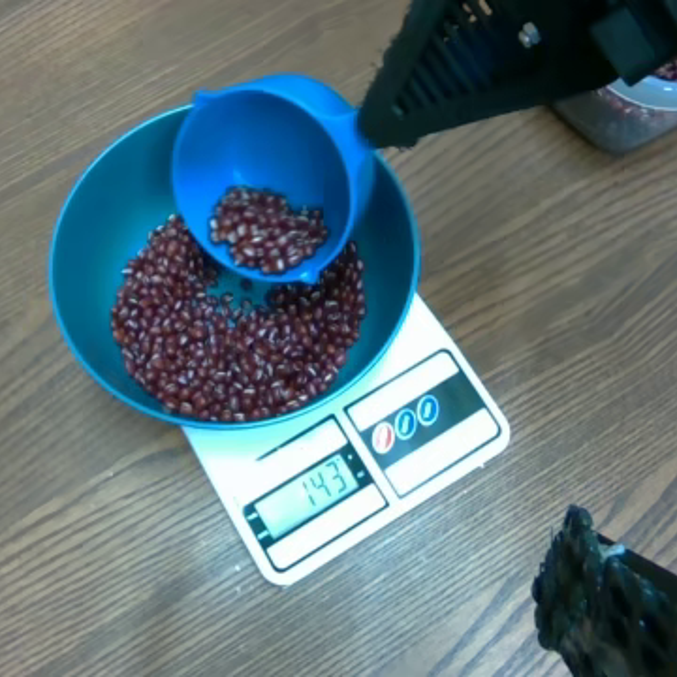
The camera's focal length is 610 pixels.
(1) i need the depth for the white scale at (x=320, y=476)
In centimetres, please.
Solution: 32
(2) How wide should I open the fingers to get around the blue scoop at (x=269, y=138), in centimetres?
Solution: 9
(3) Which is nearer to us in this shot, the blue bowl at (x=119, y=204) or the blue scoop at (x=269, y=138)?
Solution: blue scoop
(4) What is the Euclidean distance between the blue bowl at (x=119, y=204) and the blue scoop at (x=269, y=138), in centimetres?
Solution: 9
